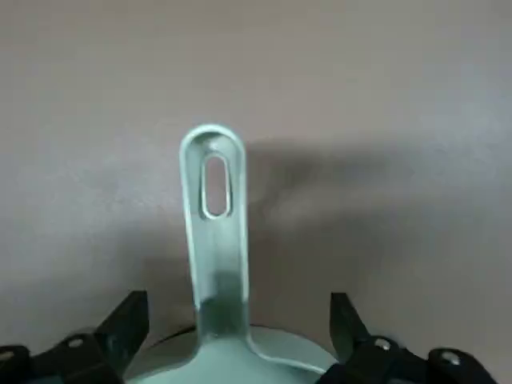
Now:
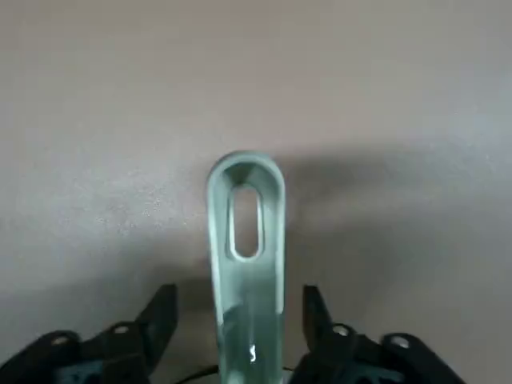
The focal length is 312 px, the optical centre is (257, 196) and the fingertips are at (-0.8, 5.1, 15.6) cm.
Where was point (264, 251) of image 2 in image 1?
[232, 211]
